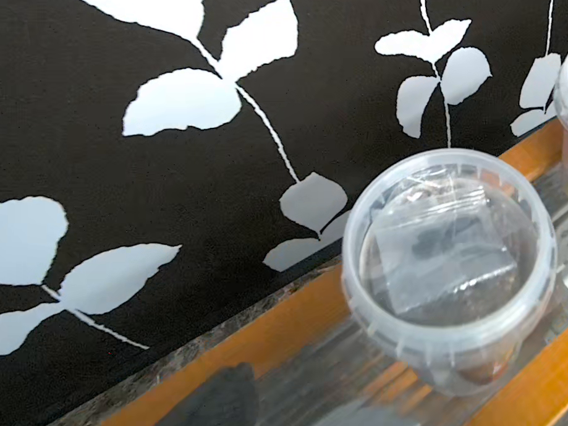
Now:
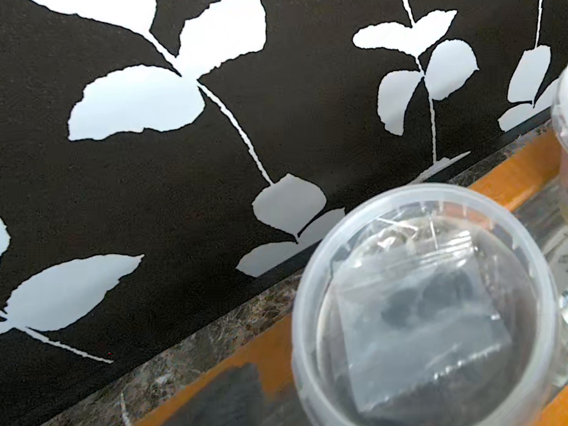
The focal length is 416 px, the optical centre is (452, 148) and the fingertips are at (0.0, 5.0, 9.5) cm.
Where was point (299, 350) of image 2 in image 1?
[349, 273]
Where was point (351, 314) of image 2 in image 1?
[388, 247]
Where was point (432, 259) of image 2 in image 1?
[452, 208]
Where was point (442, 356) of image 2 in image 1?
[460, 276]
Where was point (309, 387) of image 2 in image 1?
[359, 297]
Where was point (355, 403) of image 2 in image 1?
[393, 308]
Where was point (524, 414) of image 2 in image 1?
[524, 314]
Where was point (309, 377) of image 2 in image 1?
[359, 289]
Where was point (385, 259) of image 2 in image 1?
[413, 208]
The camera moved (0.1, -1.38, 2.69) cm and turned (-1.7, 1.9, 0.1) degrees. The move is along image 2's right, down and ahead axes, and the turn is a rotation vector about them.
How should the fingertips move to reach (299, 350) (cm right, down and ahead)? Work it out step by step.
In image 1: (349, 273)
Lens distortion: small
Corrected for the turn = (349, 273) rotated by (1.7, -1.9, -0.1) degrees = (335, 261)
Parallax in y = 261 - 350 = -89 px
Pixels from centre = 261 - 148 = 113 px
Depth = (focal length × move down - pixels from centre × move ahead) / parallax = (416 × (-1.38) - 113 × 2.69) / (-89) = (-574.08 - 303.97) / (-89) = -878.05 / (-89) = 9.9 cm
Right of the camera ≈ -3.6 cm
Down from the camera ≈ 4.5 cm
From the fingertips = (right, down, depth) - fingertips = (-3.6, 4.5, 9.9) - (0.0, 5.0, 9.5) = (-3.6, -0.5, 0.4) cm
Would the fingertips close on that exact spot? maybe
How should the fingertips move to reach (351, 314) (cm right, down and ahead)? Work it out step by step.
In image 1: (388, 247)
Lens distortion: small
Corrected for the turn = (388, 247) rotated by (1.7, -1.9, -0.1) degrees = (374, 235)
Parallax in y = 235 - 314 = -79 px
Pixels from centre = 235 - 148 = 87 px
Depth = (focal length × move down - pixels from centre × move ahead) / parallax = (416 × (-1.38) - 87 × 2.69) / (-79) = (-574.08 - 234.03) / (-79) = -808.11 / (-79) = 10.2 cm
Right of the camera ≈ -2.5 cm
Down from the camera ≈ 3.8 cm
From the fingertips = (right, down, depth) - fingertips = (-2.5, 3.8, 10.2) - (0.0, 5.0, 9.5) = (-2.5, -1.2, 0.7) cm
Would the fingertips close on that exact spot? maybe
